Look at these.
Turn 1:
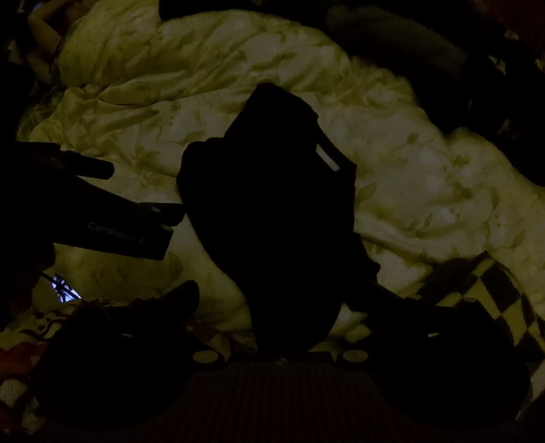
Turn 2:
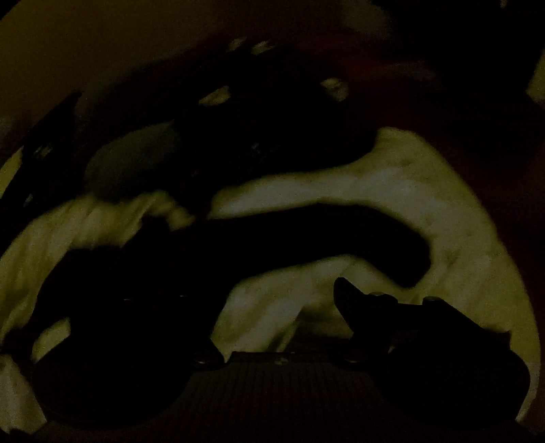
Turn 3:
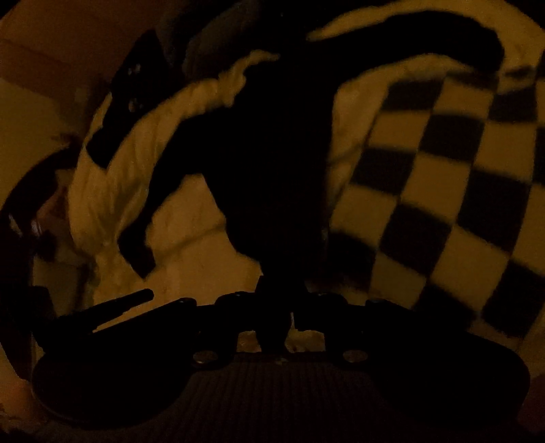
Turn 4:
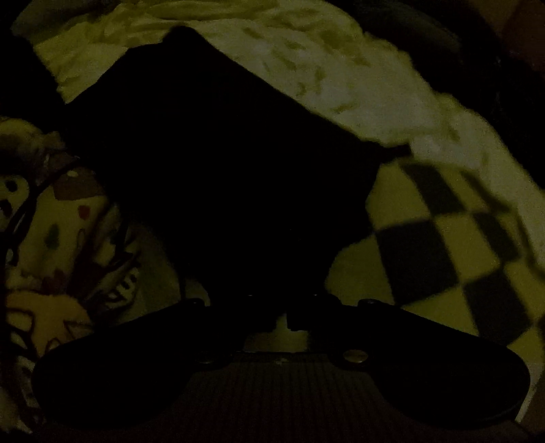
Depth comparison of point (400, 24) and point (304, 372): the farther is point (400, 24).
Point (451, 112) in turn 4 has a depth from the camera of 14 inches.
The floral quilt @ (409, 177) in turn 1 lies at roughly 13 inches from the camera.
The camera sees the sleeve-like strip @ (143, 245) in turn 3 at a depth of 24 inches.
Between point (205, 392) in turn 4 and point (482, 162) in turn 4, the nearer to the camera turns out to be point (205, 392) in turn 4.
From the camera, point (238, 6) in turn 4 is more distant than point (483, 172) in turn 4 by 5 inches.
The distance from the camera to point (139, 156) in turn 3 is 22 inches.
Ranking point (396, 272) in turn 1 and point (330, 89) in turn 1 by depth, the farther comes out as point (330, 89) in turn 1.
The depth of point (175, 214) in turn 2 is 15 inches.
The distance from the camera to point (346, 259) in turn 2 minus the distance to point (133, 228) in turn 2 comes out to -4 inches.
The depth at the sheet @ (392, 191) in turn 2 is 13 inches.
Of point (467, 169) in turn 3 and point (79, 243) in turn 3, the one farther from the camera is point (79, 243) in turn 3.
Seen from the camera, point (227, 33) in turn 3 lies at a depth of 15 inches.
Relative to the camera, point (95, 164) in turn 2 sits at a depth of 15 inches.
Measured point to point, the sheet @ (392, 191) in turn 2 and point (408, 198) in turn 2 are 1 inch apart.
